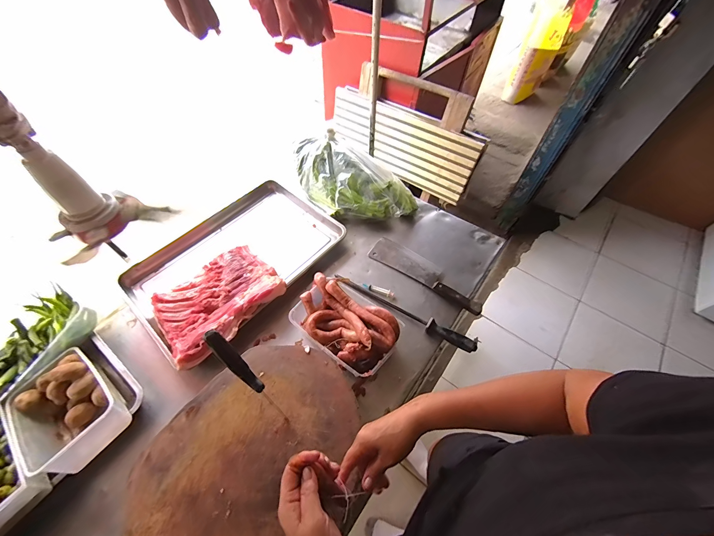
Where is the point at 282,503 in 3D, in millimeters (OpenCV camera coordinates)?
(-88, 276, 352)

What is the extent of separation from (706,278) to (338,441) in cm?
189.4

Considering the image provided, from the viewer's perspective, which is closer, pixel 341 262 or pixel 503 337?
pixel 341 262

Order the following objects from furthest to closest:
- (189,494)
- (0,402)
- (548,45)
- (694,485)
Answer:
(548,45) > (0,402) > (189,494) > (694,485)

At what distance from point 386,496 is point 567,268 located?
1.421m

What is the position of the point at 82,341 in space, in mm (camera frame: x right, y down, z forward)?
(-644, 172, 702)

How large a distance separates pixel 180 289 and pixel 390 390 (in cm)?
61.3

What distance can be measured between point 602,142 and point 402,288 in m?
1.348

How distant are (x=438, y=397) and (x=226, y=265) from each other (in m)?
0.657

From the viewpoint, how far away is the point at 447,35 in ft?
4.587

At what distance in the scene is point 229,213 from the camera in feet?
3.255

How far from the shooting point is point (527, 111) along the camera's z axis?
2171 millimetres

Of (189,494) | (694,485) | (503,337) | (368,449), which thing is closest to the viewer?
(694,485)

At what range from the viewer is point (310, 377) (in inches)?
25.26

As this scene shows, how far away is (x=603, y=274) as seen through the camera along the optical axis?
5.210 feet

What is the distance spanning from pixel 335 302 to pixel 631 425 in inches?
23.49

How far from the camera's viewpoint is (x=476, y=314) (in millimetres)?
786

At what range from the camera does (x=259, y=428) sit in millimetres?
588

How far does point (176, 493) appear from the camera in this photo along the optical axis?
514 millimetres

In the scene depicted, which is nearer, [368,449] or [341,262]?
[368,449]

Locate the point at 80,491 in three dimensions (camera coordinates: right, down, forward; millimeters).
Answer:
(-608, 492, 661)

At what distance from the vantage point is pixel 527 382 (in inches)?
15.24

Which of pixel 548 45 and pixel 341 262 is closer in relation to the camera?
pixel 341 262
